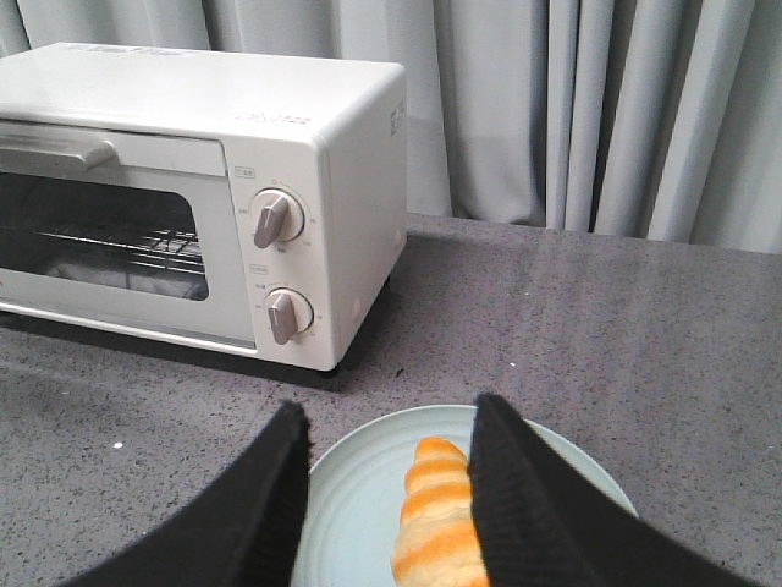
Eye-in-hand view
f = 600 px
the plate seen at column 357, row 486 sideways distance from gripper: Left 2.2 cm.
the glossy golden-orange croissant-shaped bread roll side-to-side offset relative to the gripper: Right 2.3 cm.
end effector to the glossy golden-orange croissant-shaped bread roll axial: 13.8 cm.
the plate camera range: 38.0 cm.
